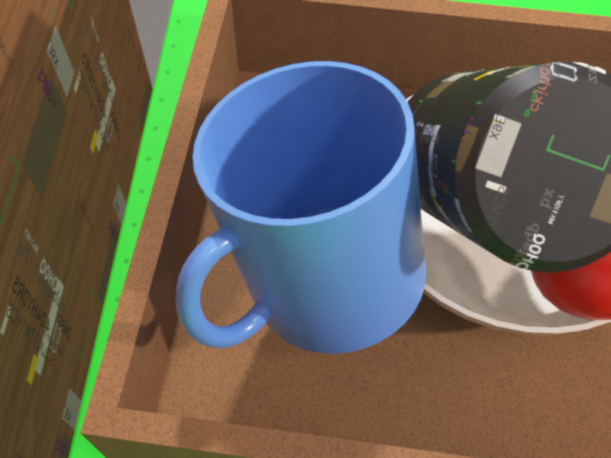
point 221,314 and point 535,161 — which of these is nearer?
point 535,161

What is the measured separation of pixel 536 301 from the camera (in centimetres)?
41.8

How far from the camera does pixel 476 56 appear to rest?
18.67 inches

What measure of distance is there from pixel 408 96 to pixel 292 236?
27.1 cm

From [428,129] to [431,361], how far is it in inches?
5.93

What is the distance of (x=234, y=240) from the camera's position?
285 millimetres

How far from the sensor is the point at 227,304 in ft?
1.390

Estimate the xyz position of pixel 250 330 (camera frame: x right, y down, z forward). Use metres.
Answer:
(-0.025, 0.047, 0.328)

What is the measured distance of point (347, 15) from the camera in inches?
18.08

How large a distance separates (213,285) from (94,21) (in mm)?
445

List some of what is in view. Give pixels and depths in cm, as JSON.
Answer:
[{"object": "mug", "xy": [306, 170], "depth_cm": 36.8}]

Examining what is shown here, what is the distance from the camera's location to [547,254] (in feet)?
0.908

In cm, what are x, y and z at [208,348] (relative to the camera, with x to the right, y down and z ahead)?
(-5.6, 6.9, 41.0)

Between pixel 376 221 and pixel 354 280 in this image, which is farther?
pixel 354 280

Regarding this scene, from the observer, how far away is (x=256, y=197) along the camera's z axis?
358mm

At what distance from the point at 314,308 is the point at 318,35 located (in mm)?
236

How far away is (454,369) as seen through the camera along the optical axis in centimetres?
40.4

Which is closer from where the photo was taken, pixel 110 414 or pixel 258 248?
pixel 258 248
